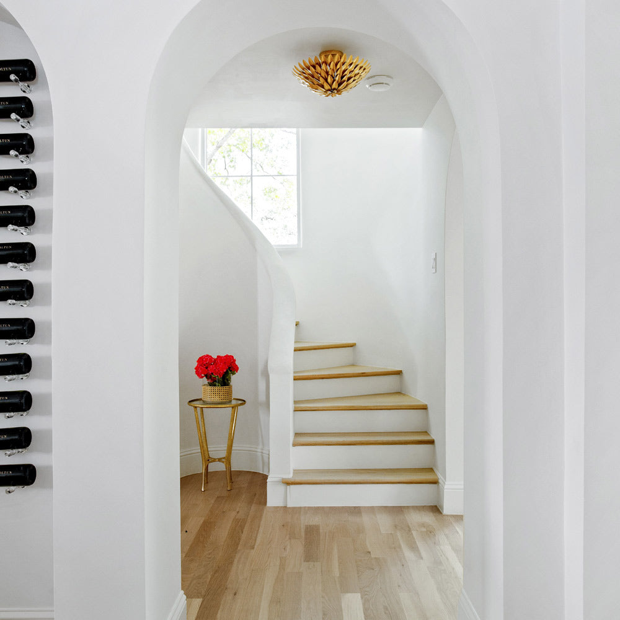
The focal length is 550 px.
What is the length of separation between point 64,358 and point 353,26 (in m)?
1.62

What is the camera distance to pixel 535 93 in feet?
5.31

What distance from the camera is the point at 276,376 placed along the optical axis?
3605 mm

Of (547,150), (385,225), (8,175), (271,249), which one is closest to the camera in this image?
(547,150)

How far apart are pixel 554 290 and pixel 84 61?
154 centimetres

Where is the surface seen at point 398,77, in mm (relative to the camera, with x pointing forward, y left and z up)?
(3117, -501, 1307)

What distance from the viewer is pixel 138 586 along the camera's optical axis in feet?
5.37

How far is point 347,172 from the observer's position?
17.1 feet

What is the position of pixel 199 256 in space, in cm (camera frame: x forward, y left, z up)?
(434, 87, 42)

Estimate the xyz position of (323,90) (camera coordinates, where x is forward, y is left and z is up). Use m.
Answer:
(3.01, -0.07, 1.19)

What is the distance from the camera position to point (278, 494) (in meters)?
3.51

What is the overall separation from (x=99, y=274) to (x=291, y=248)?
370 centimetres

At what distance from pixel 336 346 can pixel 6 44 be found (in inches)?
132

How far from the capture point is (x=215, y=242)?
4.36m

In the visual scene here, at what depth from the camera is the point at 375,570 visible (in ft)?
8.45

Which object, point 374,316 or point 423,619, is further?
point 374,316

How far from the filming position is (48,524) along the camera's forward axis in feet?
6.64

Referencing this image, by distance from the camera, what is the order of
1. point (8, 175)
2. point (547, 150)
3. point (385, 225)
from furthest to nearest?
1. point (385, 225)
2. point (8, 175)
3. point (547, 150)

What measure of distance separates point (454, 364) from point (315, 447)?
1.07 meters

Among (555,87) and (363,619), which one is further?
(363,619)

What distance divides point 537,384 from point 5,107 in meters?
1.98

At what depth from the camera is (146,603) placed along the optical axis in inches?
64.8

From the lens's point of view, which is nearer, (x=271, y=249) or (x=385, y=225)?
(x=271, y=249)
